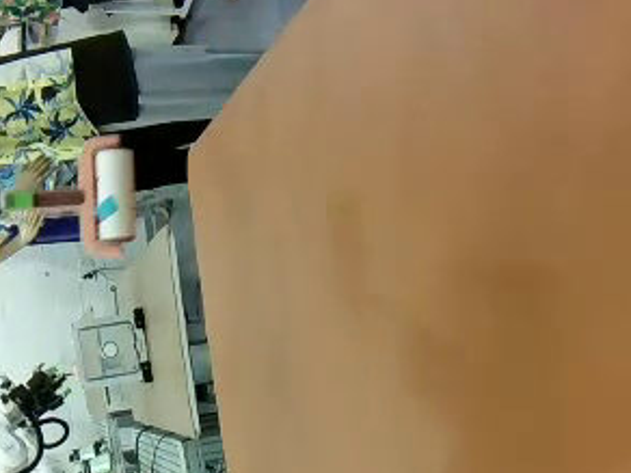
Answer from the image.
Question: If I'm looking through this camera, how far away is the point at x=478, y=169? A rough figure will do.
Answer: It's about 0.57 metres away.

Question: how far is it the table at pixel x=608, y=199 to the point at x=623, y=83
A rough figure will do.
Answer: I get 0.07 metres.

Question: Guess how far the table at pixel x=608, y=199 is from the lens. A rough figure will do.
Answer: The depth is 0.44 metres.

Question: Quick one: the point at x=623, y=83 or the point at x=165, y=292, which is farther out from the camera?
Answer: The point at x=165, y=292, by depth.

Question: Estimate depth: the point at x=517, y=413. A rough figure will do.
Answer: Estimated at 0.53 metres.

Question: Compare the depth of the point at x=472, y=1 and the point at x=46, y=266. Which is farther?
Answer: Probably the point at x=46, y=266.

